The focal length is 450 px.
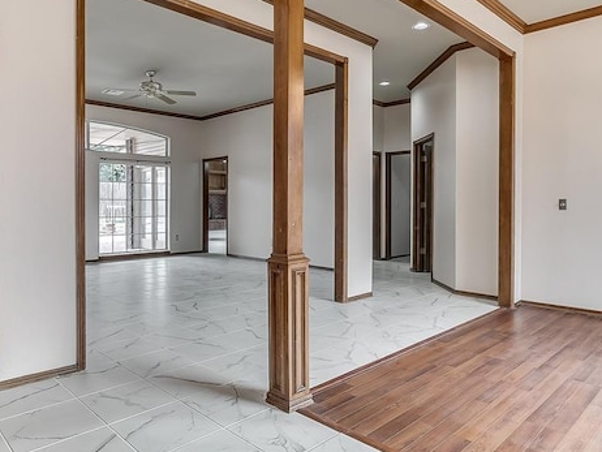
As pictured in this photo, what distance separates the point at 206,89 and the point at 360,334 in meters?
5.32

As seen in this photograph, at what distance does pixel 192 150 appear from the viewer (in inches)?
389

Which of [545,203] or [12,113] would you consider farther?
[545,203]

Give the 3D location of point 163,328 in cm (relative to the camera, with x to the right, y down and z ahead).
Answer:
(-123, 92, 394)

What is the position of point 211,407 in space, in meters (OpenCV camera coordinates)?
(-0.49, 1.00, 2.45)

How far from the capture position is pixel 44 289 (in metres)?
2.70

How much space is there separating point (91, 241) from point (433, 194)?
6.19 m

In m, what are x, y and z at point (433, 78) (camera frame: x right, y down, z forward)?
(1.81, -2.04, 6.38)

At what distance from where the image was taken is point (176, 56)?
5.82 m

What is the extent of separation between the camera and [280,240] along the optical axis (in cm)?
252

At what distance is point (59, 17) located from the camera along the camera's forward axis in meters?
2.73

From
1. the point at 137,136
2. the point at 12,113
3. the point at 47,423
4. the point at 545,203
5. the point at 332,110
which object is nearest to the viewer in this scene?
the point at 47,423

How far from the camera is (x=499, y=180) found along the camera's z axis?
5.10 meters

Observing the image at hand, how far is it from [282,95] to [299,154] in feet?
1.11

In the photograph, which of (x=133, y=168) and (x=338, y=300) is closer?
(x=338, y=300)

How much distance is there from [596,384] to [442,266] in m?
3.28

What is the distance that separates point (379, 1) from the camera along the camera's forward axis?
4314mm

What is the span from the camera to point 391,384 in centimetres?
285

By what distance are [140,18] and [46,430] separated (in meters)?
4.00

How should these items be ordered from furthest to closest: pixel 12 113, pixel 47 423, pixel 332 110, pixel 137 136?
pixel 137 136, pixel 332 110, pixel 12 113, pixel 47 423

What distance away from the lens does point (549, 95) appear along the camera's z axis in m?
4.99

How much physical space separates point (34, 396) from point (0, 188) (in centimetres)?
123
